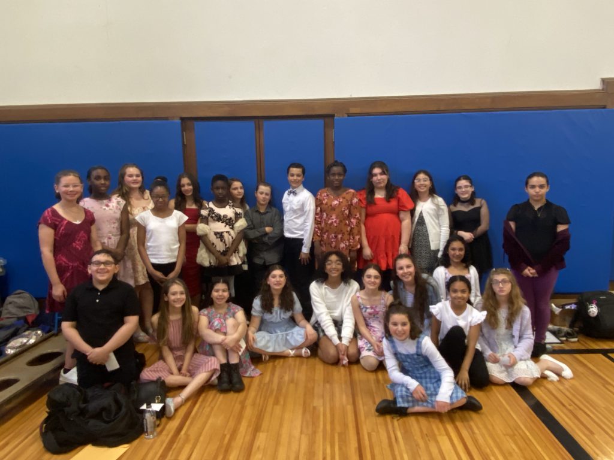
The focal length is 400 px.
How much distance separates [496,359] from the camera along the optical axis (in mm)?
2658

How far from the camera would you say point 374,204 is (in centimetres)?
344

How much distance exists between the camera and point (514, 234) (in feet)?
10.1

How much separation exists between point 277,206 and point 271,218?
0.44 m

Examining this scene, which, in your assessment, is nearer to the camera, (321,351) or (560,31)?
(321,351)

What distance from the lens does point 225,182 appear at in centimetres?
340

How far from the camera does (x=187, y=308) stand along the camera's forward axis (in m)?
2.73

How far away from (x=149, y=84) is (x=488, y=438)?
4038 mm

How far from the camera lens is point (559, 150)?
3748 millimetres

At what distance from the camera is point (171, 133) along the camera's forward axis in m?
3.88

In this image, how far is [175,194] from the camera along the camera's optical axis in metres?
3.88

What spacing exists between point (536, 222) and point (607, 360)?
1.14m

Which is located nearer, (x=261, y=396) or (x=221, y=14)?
(x=261, y=396)

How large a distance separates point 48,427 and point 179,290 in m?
1.00

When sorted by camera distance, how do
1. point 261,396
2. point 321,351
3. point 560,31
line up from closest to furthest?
point 261,396, point 321,351, point 560,31

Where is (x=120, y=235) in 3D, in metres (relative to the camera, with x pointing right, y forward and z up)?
(-1.43, 3.07, -0.04)

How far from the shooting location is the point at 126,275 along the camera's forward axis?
330cm

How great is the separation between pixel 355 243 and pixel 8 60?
12.8ft

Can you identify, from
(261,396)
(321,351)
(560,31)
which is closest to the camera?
(261,396)

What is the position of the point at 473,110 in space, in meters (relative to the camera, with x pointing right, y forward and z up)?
(1.60, 3.82, 1.15)

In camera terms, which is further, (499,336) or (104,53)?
(104,53)

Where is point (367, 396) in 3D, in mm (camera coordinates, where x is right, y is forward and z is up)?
(384, 2539, -1060)

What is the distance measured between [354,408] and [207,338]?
108 centimetres
